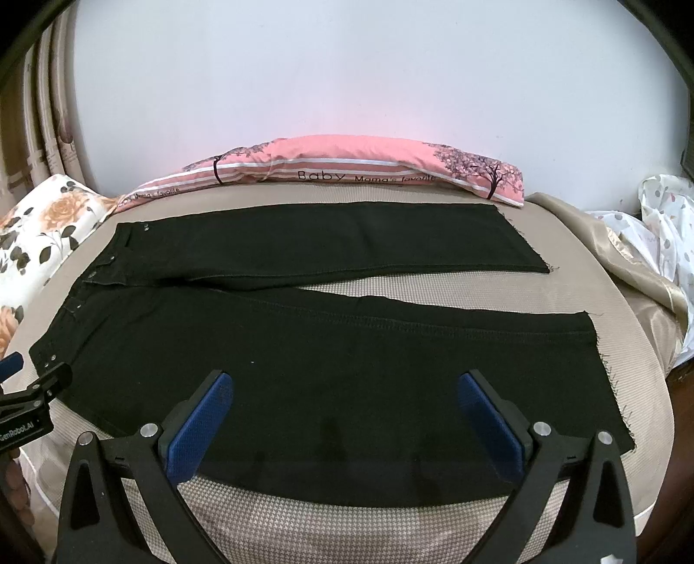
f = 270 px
Need to know how much deeper the surface at [234, 213] is than the surface at [157, 354].
[A] 20.1 cm
[B] 41.2 cm
A
Calculate the distance from the surface at [130, 322] to the surface at [256, 360].
[A] 18.4 cm
[B] 11.0 cm
[C] 31.0 cm
[D] 52.2 cm
A
Looking at this photo, would you say the surface at [270, 136] is nearer to the camera than the surface at [322, 247]?
[A] Yes
[B] No
B
Could you check which is nearer to the camera, the surface at [256, 360] or the surface at [336, 481]?
[A] the surface at [336, 481]
[B] the surface at [256, 360]
A
Distance of the surface at [130, 322] from the lens?
[A] 47.4 cm
[B] 91.3 cm
[C] 175.7 cm
[D] 24.6 cm
D
Based on this photo, what's the distance between the surface at [157, 354] and the surface at [234, 213]?
[A] 49.2 cm
[B] 16.6 cm
[C] 9.7 cm
[D] 28.6 cm
D
